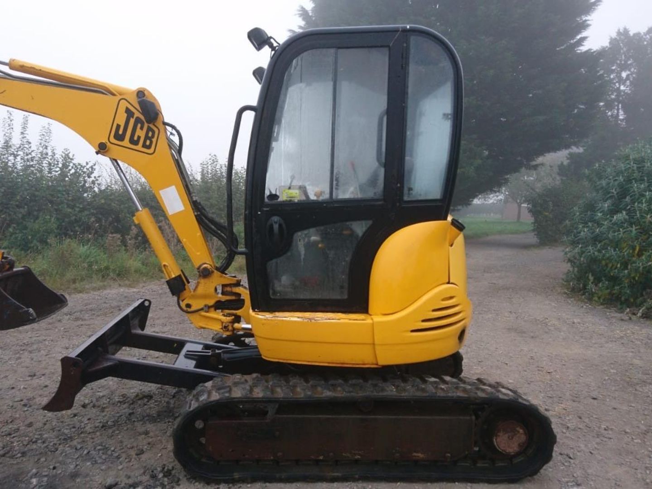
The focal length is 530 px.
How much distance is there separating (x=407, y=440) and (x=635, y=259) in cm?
611

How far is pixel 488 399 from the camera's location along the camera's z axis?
300cm

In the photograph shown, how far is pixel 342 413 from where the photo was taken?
3.03 metres

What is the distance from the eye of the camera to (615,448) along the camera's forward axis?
3587 millimetres

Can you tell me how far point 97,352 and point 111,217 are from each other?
947cm

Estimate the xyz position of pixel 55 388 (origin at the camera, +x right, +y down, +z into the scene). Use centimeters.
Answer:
(-225, 120, 430)

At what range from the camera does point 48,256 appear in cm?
943

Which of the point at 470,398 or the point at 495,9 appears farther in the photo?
the point at 495,9

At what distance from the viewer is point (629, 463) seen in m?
3.39

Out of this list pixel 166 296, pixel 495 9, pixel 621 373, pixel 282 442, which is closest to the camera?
pixel 282 442

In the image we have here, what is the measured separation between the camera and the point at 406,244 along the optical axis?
2.97 meters

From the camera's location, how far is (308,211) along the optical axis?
118 inches

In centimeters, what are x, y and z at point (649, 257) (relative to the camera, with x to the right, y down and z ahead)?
(435, 18, 760)

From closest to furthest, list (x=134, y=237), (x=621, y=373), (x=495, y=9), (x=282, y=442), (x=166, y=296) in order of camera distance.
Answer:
(x=282, y=442)
(x=621, y=373)
(x=166, y=296)
(x=134, y=237)
(x=495, y=9)

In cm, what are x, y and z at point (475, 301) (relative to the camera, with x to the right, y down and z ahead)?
(232, 89, 861)

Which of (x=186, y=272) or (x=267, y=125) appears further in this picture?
(x=186, y=272)

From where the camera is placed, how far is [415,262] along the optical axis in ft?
9.74

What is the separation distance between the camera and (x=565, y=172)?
25.0 meters

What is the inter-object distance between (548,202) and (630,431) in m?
16.3

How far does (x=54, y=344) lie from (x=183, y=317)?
67.8 inches

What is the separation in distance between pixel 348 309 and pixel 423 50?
59.4 inches

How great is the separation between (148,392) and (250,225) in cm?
203

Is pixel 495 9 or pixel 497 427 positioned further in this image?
pixel 495 9
